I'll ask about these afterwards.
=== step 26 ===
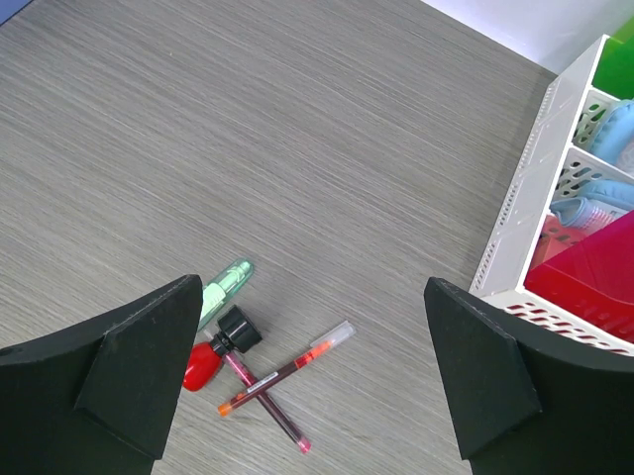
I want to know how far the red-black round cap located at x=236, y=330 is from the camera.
13.0 inches
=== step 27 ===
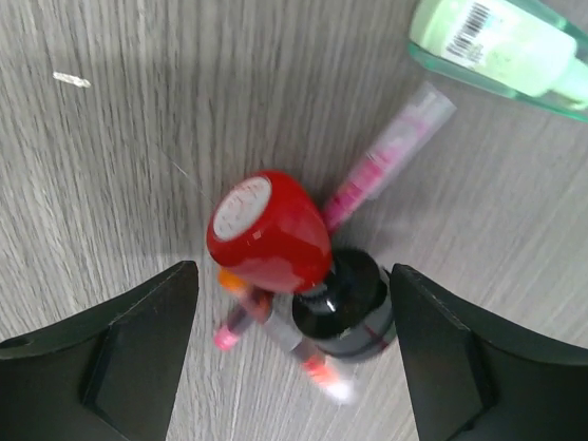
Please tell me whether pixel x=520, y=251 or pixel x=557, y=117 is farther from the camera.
pixel x=520, y=251
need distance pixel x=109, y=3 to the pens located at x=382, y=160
3.6 inches
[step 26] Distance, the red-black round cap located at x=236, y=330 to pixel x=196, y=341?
2.2 inches
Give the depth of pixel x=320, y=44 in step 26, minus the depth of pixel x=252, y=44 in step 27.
14.4 inches
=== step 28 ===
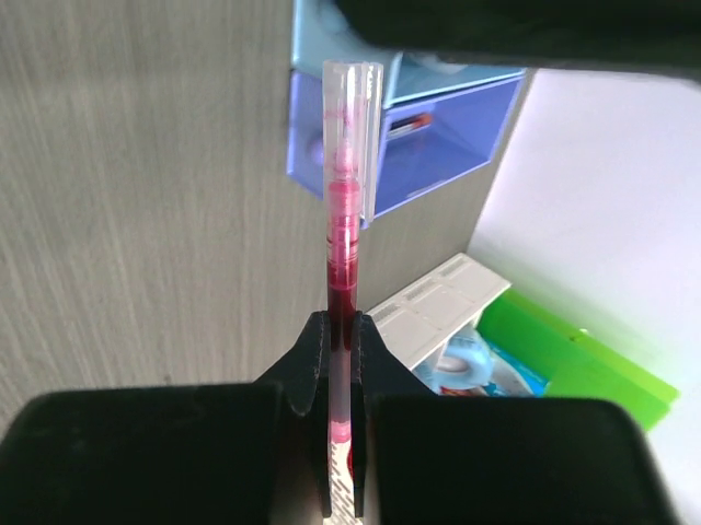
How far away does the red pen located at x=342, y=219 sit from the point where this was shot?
4.5 inches
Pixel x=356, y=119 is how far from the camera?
4.1 inches
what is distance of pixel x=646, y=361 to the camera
22.0 inches
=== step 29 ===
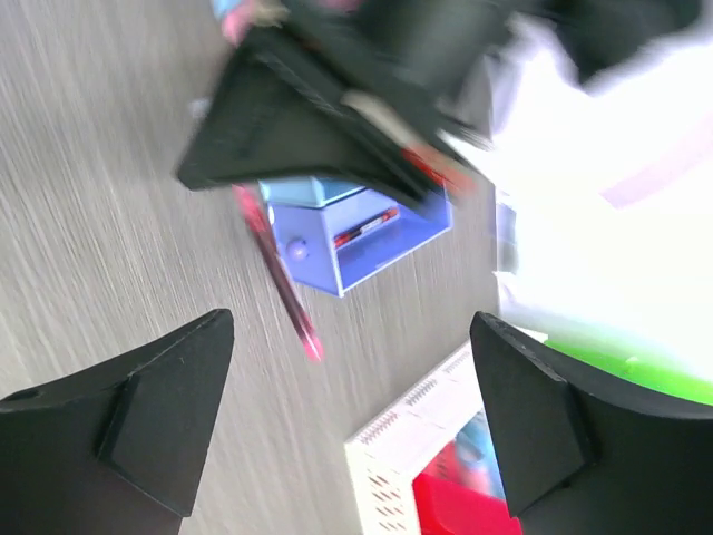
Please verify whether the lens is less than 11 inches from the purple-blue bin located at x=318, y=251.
no
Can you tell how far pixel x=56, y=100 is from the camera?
10.5 inches
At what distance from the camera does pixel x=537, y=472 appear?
3.7 inches
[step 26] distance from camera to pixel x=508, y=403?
3.3 inches
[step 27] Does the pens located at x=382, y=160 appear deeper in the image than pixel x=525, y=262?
no
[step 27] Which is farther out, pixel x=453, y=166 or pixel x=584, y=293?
pixel x=584, y=293
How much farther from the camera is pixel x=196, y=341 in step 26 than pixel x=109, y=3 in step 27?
10.1 inches
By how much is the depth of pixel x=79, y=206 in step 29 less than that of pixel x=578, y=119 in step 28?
9.0 inches
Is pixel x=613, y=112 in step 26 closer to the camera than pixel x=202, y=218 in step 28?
no
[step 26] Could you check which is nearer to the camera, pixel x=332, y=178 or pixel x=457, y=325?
pixel x=457, y=325
